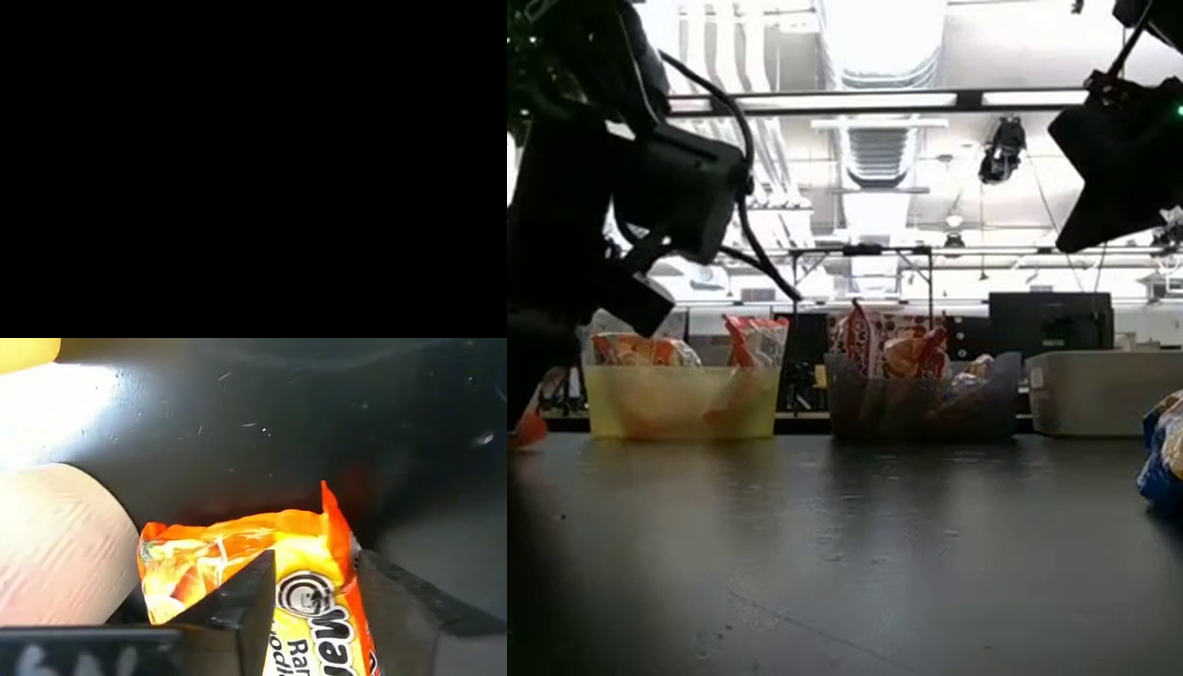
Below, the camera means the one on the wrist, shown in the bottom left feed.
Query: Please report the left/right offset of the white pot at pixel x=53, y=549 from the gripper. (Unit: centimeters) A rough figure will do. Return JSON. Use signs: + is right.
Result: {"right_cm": -13}
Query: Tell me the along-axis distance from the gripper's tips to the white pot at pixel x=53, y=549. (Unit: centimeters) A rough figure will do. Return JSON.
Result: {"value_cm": 4}
